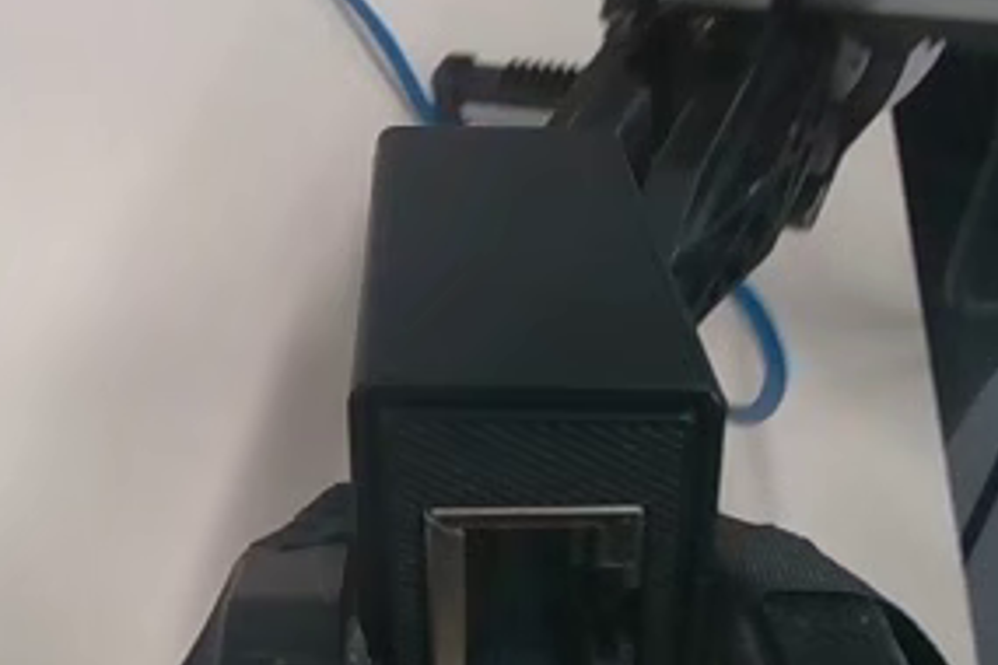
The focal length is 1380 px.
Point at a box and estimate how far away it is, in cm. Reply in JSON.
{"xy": [530, 596], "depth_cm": 7.9}
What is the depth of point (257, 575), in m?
0.083
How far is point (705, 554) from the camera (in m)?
0.079
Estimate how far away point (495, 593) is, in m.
0.079
